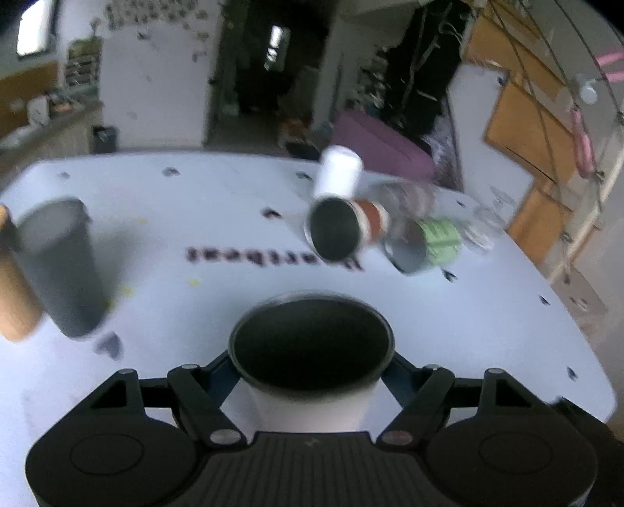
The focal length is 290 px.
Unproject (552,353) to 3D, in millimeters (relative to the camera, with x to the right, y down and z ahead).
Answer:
(383, 110, 332)

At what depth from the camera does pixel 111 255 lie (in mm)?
283

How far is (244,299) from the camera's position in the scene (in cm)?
28.7

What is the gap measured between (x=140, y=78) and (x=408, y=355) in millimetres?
2919

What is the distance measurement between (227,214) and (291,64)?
414.7 cm

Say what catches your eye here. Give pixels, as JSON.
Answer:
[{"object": "white cup", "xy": [312, 394]}, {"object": "tan cup", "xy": [12, 289]}, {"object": "dark grey cup", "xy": [59, 265]}]

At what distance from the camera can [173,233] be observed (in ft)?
1.10

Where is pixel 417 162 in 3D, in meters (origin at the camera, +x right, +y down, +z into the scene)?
(0.342, -0.388, 0.830)

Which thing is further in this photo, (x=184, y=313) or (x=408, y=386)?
(x=184, y=313)

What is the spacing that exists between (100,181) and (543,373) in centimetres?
77.1

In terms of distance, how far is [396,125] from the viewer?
1.05 meters

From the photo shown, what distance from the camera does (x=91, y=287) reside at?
19.5cm

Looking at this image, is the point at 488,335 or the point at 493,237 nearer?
the point at 488,335

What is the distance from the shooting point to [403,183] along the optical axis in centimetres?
42.6

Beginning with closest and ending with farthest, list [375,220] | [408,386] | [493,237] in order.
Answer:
1. [408,386]
2. [375,220]
3. [493,237]

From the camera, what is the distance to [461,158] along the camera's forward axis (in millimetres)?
763

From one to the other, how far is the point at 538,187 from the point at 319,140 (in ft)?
7.65

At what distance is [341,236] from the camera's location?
0.34 m
